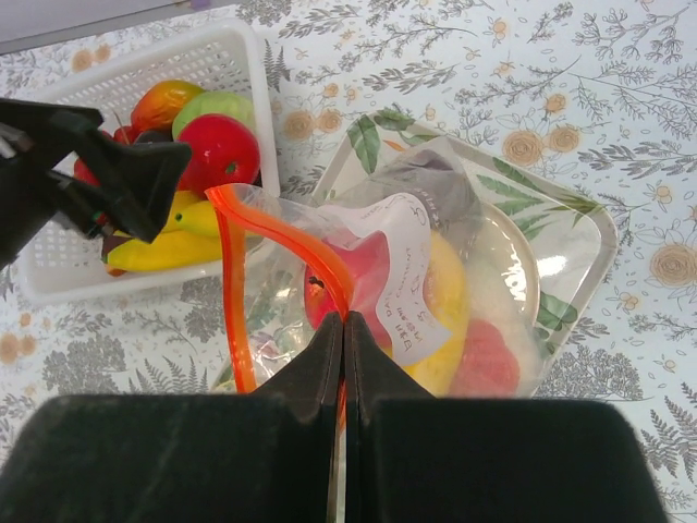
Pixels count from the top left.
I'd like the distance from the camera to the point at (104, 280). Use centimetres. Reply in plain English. The range from the camera to the point at (104, 280) is 56.4 centimetres.
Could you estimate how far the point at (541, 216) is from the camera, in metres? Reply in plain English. Measured from the camera, the point at (541, 216) is 0.433 metres away.
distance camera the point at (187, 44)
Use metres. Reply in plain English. The z-distance from the camera to the point at (187, 44) is 0.461 metres.
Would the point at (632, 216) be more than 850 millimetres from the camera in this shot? no
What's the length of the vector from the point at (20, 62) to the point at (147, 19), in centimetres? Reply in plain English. Straight-line distance, the point at (20, 62) to the point at (147, 19): 24.8 centimetres.
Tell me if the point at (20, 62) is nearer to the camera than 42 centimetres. no
